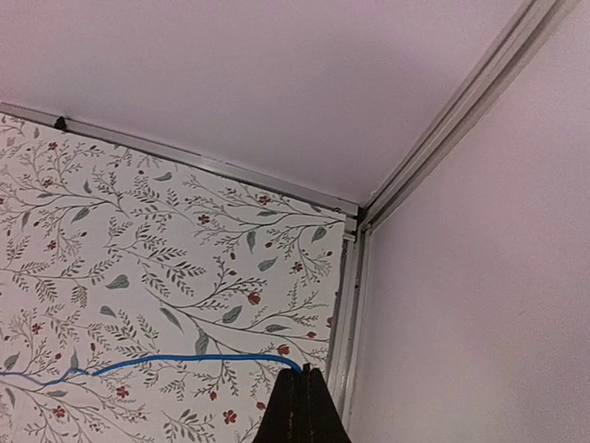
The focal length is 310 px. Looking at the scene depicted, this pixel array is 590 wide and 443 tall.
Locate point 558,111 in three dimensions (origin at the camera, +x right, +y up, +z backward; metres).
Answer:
(0.209, 0.086, -0.180)

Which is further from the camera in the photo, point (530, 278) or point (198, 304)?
point (198, 304)

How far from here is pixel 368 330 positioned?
0.420 m

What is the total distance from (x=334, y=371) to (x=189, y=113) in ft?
1.321

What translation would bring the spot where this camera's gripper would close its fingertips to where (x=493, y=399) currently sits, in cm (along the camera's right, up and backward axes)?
(14.3, -7.8, -7.9)

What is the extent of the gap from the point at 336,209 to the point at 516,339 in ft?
1.133

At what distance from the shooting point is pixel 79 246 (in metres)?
0.347

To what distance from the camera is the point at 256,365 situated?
0.344m

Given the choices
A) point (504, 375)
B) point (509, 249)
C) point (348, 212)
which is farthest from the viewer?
point (348, 212)

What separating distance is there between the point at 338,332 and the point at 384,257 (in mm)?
131

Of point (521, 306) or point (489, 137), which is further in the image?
point (489, 137)

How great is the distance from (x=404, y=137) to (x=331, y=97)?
109 millimetres

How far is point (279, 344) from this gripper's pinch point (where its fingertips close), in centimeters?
28.8

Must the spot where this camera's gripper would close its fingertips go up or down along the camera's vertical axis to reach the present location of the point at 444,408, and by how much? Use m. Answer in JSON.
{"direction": "down", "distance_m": 0.111}

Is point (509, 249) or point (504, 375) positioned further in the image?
point (509, 249)

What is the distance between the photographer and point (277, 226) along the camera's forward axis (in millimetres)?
440

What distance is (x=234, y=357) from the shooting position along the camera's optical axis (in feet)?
1.104

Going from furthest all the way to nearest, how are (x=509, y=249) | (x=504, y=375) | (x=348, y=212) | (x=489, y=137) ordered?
(x=348, y=212), (x=489, y=137), (x=509, y=249), (x=504, y=375)

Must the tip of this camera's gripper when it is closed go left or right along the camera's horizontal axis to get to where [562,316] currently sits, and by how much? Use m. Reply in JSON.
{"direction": "right", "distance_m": 0.168}

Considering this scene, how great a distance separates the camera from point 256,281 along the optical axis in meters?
0.395

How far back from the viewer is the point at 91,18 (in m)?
0.282

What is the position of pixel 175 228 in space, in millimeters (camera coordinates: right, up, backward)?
(-161, -12, -399)

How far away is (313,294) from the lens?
1.331 feet

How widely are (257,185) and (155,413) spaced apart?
1.124 feet

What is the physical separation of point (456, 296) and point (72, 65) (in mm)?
577

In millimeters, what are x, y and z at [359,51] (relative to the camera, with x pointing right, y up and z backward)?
(67, 176, -293)

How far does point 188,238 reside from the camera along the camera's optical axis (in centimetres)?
39.7
